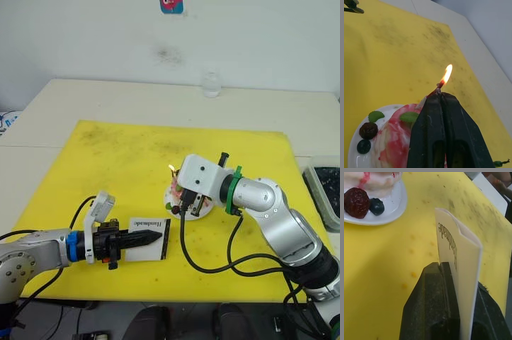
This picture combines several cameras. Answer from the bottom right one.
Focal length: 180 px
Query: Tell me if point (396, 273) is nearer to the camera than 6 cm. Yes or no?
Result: no
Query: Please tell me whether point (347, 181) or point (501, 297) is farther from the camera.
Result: point (501, 297)
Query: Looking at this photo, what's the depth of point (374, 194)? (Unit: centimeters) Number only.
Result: 14.3
